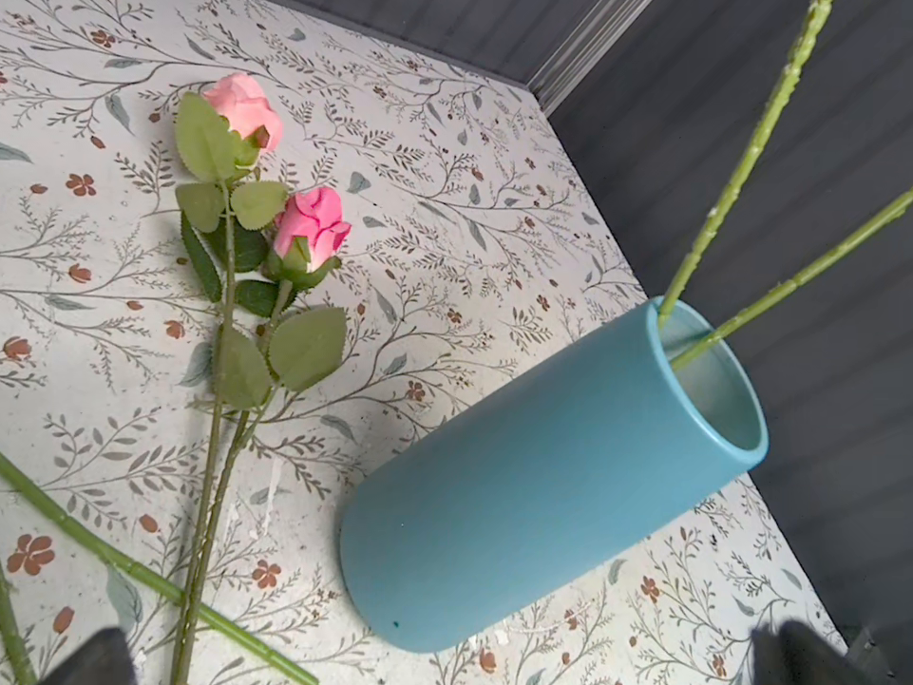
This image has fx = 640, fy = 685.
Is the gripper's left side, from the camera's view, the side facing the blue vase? No.
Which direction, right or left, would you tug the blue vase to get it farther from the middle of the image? Right.
